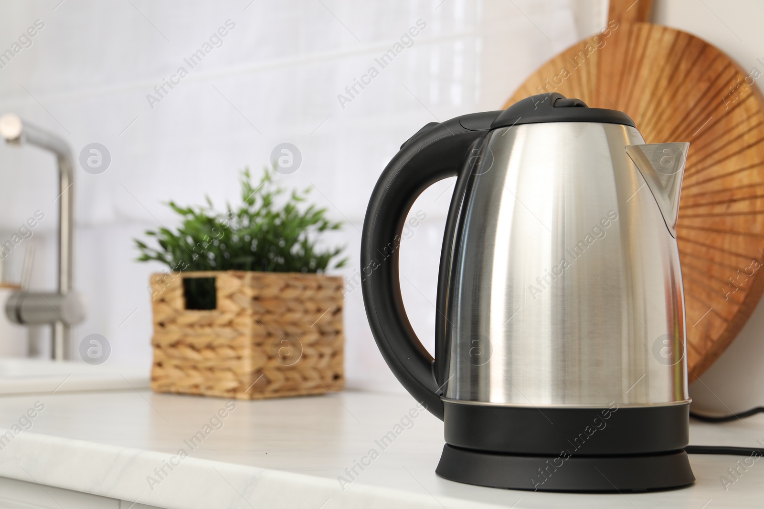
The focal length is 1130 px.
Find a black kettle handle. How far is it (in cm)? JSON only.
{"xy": [386, 244], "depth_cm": 70.1}
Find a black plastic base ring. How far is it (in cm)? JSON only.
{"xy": [566, 472], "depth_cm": 62.8}
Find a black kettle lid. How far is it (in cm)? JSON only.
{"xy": [556, 111], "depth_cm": 66.8}
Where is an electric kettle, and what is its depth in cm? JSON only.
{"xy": [544, 297], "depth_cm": 64.1}
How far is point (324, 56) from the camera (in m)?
1.387
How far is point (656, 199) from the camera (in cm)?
66.6
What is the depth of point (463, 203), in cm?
69.4
